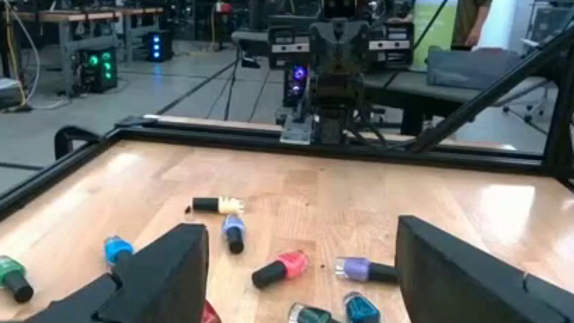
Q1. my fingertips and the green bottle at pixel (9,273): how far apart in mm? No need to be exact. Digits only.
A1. 361

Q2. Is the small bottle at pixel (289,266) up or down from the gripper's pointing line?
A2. down

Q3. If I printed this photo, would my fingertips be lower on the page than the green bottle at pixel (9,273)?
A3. no

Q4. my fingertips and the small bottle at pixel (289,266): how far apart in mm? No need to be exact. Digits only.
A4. 321

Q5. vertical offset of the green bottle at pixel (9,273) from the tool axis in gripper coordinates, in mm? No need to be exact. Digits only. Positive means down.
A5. 171

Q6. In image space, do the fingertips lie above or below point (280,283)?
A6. above

